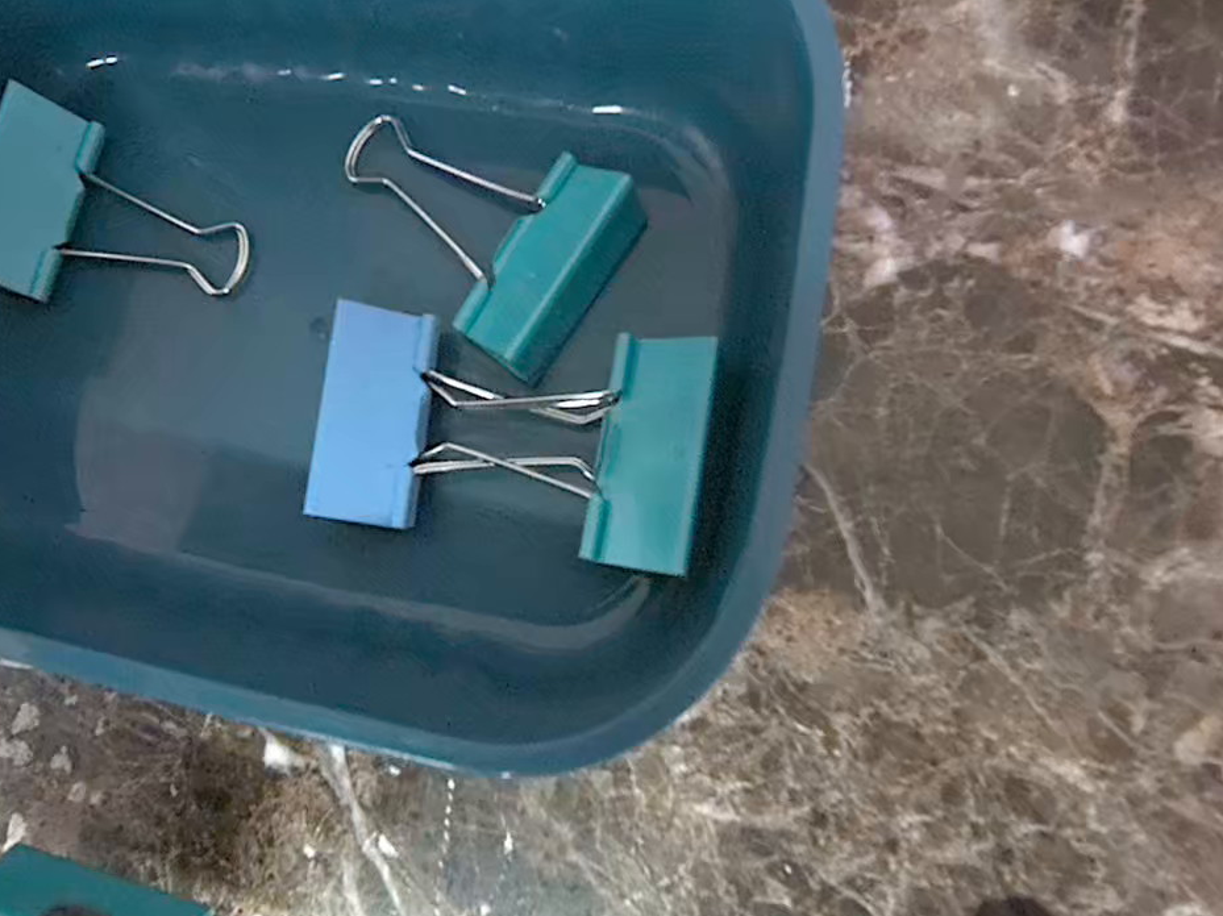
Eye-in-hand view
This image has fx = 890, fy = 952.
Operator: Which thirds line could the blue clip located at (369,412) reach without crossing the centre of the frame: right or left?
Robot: Left.
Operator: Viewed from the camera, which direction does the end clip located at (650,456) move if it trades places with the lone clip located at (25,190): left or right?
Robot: Left.
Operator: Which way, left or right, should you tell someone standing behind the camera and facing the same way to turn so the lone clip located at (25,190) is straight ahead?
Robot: Left.
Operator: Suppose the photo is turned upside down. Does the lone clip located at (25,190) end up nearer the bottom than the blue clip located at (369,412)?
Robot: Yes.
